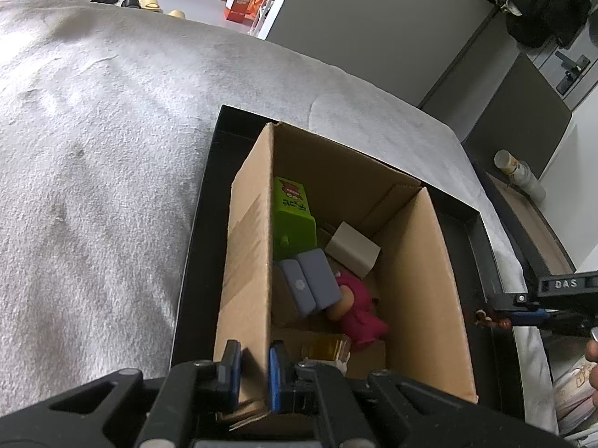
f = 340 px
Checking: how far is the cardboard box seen at (418, 291) from my camera right now, in cm? A rough figure will do. Say it as you would aloud.
Twenty-five centimetres
Across, is the small white box seen at (354, 247) bigger than 10 centimetres? (yes/no)
No
Identify whichever of the small white box seen at (354, 247) and the green carton seen at (294, 222) lies farther from the camera.
The small white box
From the camera, how far is the grey case seen at (310, 282), in cm? A rough figure will do. Say it as you would aloud.
Twenty-four centimetres
What's the spatial distance between the grey blanket seen at (33, 190) and the green carton seen at (294, 222), in cm? A rough figure will do. Say it as you would aloud.
Twenty-two centimetres
